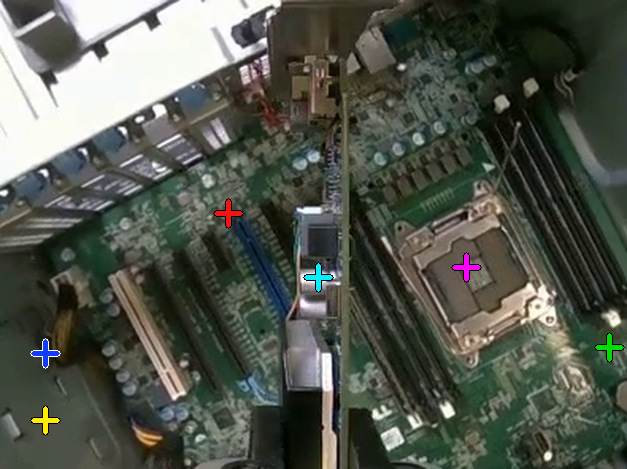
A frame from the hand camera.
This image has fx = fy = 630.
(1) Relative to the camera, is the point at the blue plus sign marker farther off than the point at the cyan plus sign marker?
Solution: yes
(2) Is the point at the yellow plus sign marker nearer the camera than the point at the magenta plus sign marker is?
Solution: yes
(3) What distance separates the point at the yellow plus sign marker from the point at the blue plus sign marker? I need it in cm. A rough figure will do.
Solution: 5 centimeters
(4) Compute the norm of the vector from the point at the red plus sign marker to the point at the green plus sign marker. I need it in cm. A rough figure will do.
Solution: 25 centimeters
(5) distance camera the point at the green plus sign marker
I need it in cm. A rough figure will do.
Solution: 40 centimeters
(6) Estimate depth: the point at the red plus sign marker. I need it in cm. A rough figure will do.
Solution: 39 centimeters
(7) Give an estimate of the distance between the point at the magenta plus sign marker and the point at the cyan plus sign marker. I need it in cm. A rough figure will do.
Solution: 25 centimeters
